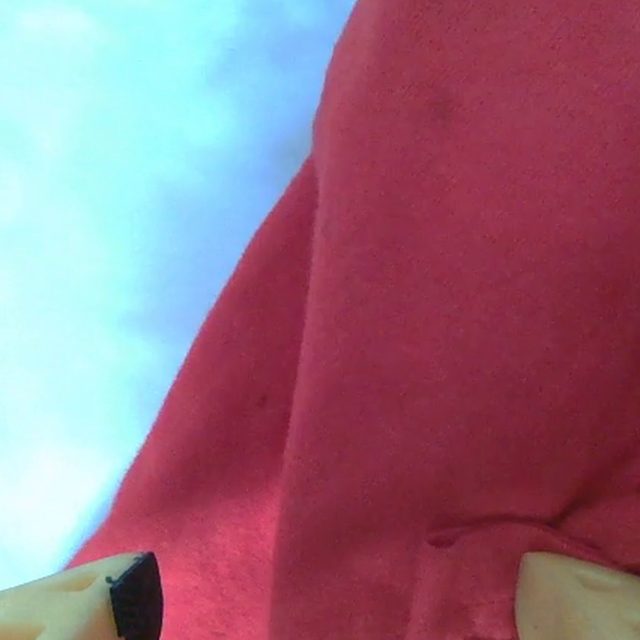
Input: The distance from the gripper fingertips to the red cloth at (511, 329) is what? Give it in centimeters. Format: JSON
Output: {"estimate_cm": 4.8}
